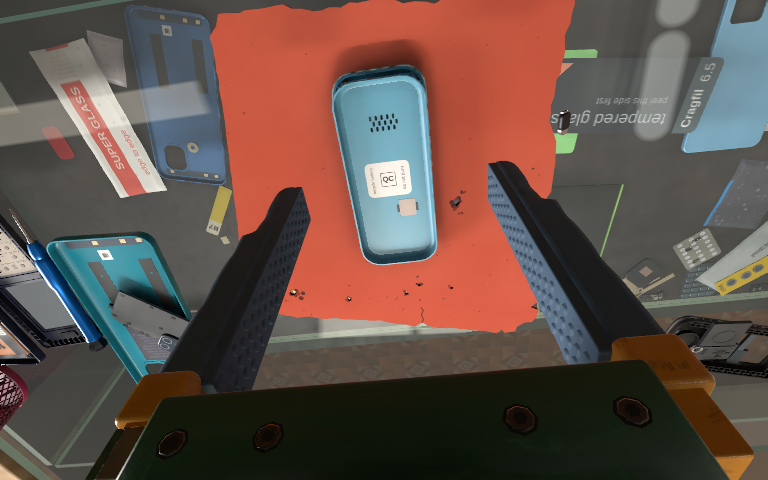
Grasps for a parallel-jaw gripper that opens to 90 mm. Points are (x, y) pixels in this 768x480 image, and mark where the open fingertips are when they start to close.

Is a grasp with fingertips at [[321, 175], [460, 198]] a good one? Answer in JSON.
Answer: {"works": true}

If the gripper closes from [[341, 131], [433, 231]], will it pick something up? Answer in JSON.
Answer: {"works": false, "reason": "too_narrow"}

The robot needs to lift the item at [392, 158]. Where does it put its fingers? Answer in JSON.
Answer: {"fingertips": [[330, 180], [451, 165]]}

